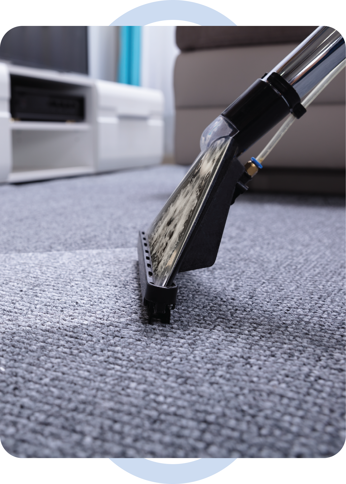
- camera depth of the white curtain at x=161, y=72: 3.72 metres
- depth reading for the turquoise curtain at x=129, y=55: 3.61 metres
- lens-to-white cabinet shelf at x=48, y=126 distance: 2.63 metres
- viewer distance to point x=50, y=359: 1.24 metres
- the white cabinet shelf at x=48, y=126 / the white curtain at x=161, y=72 distance: 1.29 metres
